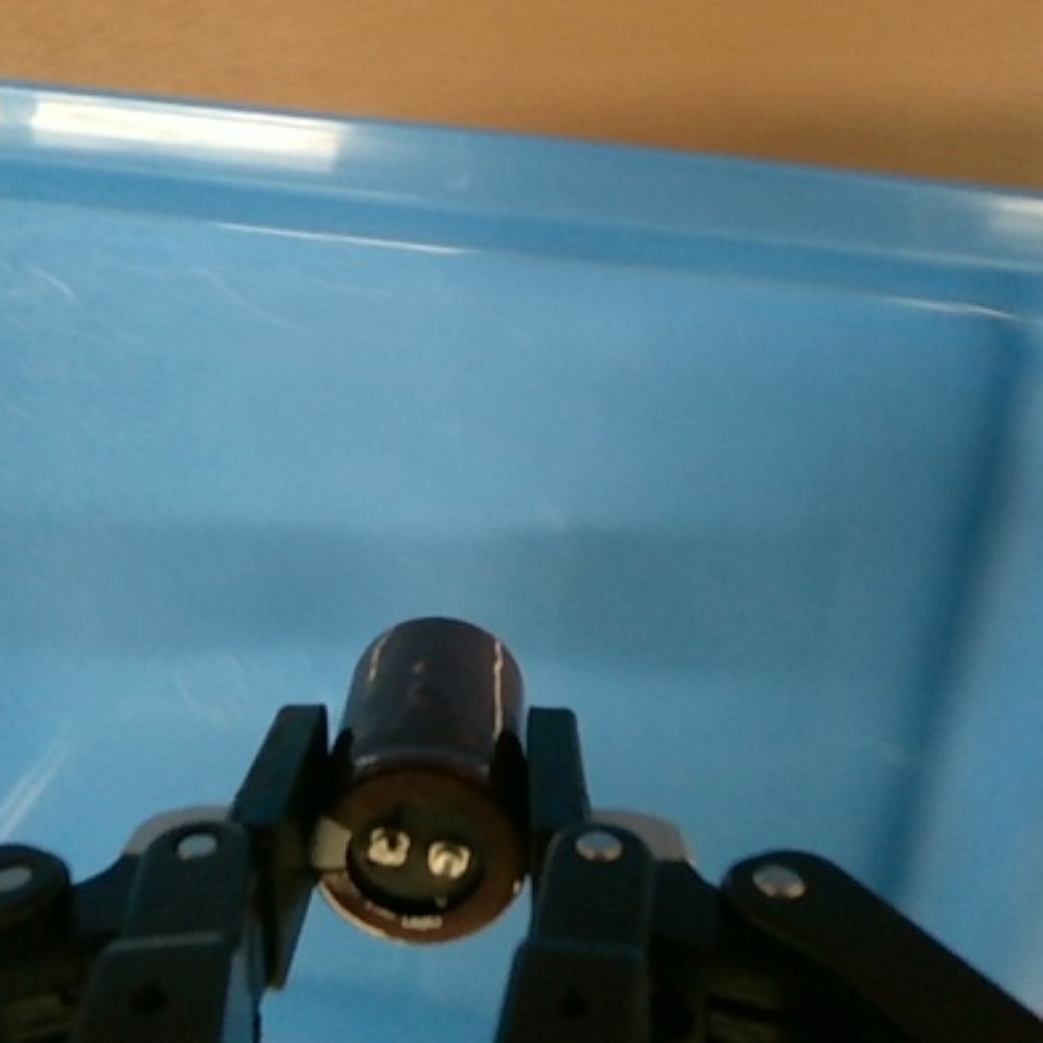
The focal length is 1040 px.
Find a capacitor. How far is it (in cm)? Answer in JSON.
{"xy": [421, 831], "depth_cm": 13.8}
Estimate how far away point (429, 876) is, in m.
0.140
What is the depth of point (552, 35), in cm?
20.5
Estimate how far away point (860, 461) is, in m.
0.224
